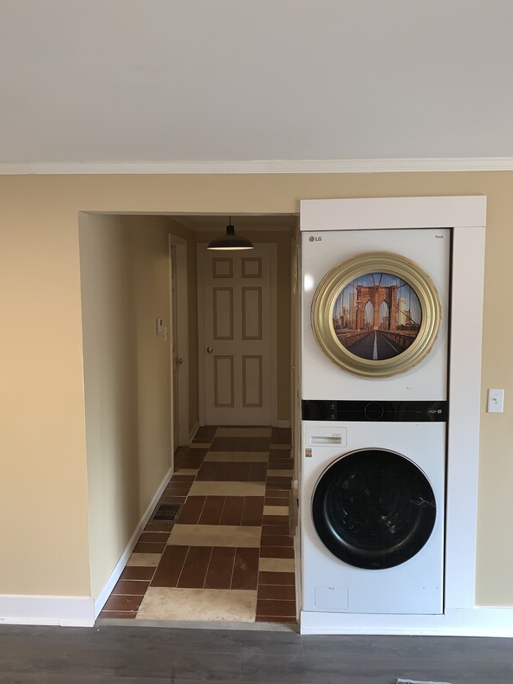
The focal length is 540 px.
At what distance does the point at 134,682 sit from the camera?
235 cm

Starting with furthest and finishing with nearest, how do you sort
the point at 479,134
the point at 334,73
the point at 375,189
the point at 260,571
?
1. the point at 260,571
2. the point at 375,189
3. the point at 479,134
4. the point at 334,73

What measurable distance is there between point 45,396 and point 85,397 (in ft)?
0.63

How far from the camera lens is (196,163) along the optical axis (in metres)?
2.47

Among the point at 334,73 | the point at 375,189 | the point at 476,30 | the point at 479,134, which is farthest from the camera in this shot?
the point at 375,189

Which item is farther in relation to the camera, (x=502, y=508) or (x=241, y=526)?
(x=241, y=526)

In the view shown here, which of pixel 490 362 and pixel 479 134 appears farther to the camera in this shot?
pixel 490 362

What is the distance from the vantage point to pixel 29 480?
2680 millimetres

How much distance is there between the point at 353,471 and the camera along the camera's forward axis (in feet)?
8.51

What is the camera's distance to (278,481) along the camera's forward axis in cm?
459

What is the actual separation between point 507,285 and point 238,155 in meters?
1.36

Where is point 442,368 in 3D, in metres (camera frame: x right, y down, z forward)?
(0.87, 0.12, 2.54)

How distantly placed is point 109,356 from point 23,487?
0.79 meters

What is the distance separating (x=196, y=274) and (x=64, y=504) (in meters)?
3.71

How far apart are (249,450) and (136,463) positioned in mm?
2026

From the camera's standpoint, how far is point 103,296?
9.46 ft

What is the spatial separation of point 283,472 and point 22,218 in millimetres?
3168

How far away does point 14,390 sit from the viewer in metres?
2.64

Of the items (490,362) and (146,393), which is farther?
(146,393)

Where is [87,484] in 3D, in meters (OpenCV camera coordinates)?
(-0.84, 0.70, 2.68)

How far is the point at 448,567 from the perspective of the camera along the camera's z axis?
262 cm

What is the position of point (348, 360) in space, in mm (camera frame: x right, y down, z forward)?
(426, 86, 2511)

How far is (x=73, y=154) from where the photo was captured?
2325mm
